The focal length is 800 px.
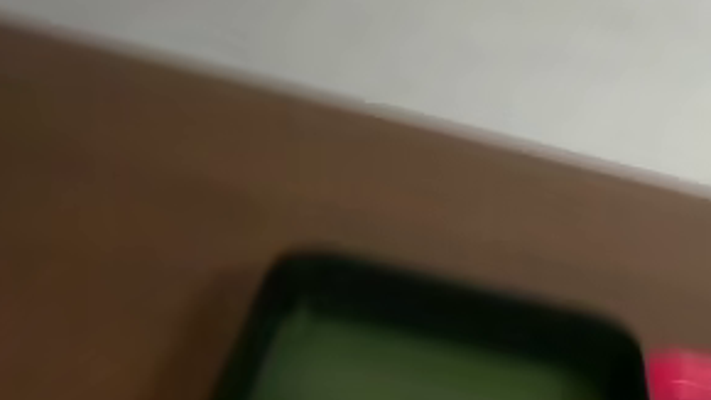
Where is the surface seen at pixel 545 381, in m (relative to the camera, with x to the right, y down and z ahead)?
(0.099, 0.095, 0.405)

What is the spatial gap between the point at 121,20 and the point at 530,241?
0.36 m

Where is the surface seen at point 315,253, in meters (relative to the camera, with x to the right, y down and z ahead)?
(-0.019, 0.027, 0.411)

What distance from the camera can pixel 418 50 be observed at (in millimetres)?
631

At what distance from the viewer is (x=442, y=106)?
2.132 ft

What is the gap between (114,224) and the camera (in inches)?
18.70

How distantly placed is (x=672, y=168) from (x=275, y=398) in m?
0.42

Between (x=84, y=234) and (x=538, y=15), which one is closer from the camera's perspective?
(x=84, y=234)

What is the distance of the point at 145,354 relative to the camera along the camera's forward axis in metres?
0.39

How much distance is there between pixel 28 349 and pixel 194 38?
338 millimetres

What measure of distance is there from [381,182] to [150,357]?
222 mm

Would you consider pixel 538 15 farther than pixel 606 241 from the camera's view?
Yes

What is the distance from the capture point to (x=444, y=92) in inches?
25.34

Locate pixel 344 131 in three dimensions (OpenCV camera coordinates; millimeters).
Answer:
(-6, -52, 619)

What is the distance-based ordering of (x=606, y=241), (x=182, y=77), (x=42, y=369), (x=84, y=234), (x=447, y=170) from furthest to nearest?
(x=182, y=77)
(x=447, y=170)
(x=606, y=241)
(x=84, y=234)
(x=42, y=369)

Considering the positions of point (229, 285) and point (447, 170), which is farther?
point (447, 170)

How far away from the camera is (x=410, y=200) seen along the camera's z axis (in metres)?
0.55

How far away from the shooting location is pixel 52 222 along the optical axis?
0.47 m

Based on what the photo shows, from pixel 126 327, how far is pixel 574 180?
0.36 m

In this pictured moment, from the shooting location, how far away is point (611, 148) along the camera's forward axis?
638mm

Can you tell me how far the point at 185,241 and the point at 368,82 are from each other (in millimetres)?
240

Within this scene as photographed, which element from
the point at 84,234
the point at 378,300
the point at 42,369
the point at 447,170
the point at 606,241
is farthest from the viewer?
the point at 447,170

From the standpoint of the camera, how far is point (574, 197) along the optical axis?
0.59 meters
